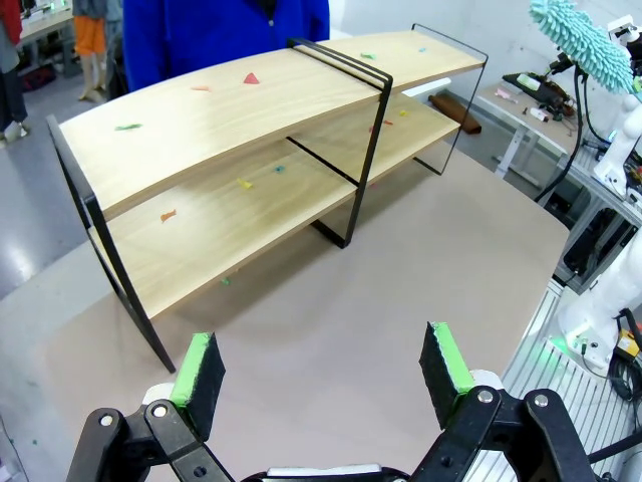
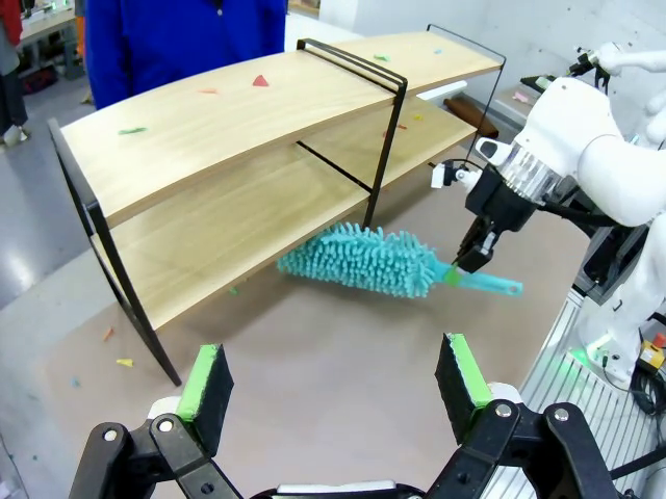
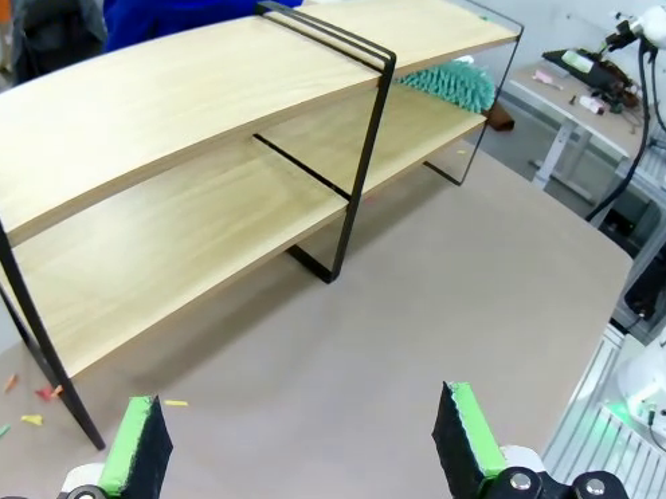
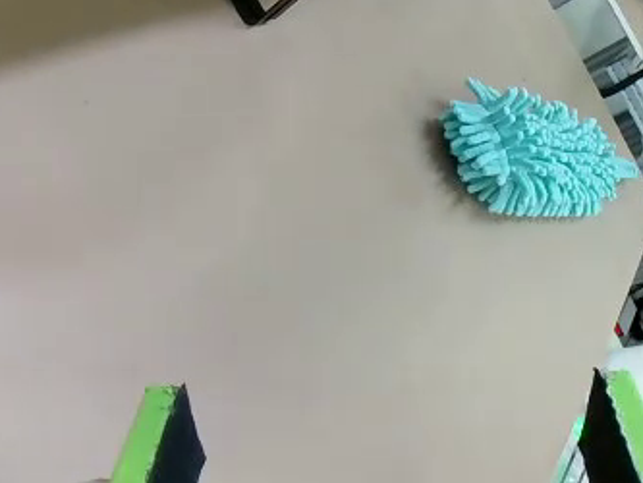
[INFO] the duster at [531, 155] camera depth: 0.552 metres
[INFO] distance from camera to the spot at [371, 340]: 0.418 metres
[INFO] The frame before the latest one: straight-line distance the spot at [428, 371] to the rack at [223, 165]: 0.395 metres
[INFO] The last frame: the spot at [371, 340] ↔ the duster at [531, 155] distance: 0.235 metres
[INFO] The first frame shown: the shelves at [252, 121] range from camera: 0.388 metres
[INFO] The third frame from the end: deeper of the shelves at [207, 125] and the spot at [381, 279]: the spot at [381, 279]
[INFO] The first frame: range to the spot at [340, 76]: 0.493 metres
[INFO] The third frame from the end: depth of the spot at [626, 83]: 2.081 metres
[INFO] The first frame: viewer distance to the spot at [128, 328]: 0.554 metres
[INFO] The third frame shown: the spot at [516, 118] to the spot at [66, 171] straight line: 3.210 metres
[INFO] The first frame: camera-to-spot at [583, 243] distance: 1.855 metres
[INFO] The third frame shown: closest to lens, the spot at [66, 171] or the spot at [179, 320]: the spot at [66, 171]
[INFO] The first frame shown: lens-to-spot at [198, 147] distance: 0.347 metres
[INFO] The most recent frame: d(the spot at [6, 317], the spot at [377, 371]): 0.221 metres
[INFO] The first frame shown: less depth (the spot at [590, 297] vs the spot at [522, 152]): the spot at [590, 297]
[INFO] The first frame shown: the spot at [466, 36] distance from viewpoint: 2.790 metres
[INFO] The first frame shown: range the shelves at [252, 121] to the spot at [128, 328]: 0.413 metres
